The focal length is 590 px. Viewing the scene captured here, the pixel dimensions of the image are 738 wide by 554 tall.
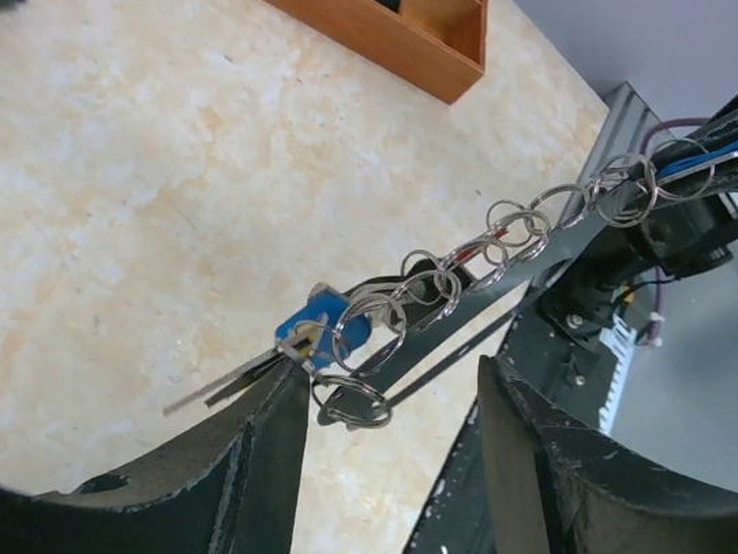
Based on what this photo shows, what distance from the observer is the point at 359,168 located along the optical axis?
1.535 ft

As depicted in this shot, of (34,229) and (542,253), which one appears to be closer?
(542,253)

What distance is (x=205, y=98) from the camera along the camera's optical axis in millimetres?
418

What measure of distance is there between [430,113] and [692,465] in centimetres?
41.2

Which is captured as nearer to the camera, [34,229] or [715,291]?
[34,229]

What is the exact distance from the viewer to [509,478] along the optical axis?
0.329 ft

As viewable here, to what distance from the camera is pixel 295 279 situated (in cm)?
40.2

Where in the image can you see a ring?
[353,403]

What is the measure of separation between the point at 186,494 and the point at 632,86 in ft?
2.68

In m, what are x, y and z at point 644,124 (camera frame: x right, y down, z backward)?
(0.349, -0.192, -0.735)

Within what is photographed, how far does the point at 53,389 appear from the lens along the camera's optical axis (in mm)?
305

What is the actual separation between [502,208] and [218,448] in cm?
48.2

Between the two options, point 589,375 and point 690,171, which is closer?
point 690,171

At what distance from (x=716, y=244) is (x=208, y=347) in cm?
37.7

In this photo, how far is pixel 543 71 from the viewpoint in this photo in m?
0.66

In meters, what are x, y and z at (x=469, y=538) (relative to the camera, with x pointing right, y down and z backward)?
(0.069, 0.178, -0.393)

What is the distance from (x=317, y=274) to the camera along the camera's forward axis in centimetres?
41.1

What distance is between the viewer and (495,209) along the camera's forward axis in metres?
0.53
